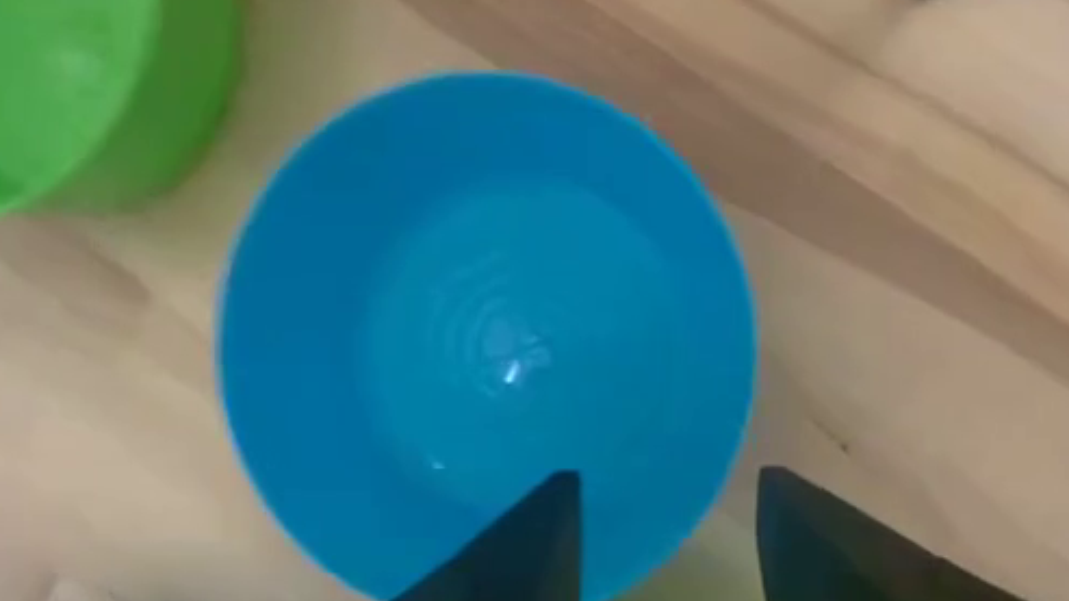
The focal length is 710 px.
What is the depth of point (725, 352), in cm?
16.5
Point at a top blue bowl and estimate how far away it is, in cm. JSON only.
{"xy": [486, 333], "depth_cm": 19.4}
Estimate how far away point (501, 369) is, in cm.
19.4
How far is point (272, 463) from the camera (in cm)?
16.2
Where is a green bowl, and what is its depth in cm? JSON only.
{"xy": [76, 70], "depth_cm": 20.1}
